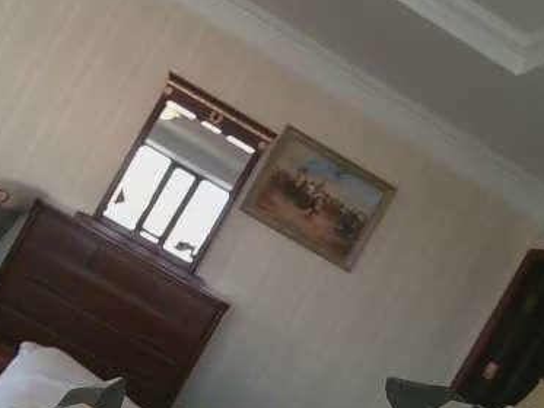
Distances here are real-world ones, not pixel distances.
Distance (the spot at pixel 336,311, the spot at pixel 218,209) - 0.95m
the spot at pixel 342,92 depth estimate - 3.56m
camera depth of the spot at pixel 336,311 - 3.50m
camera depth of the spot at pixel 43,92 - 3.28m
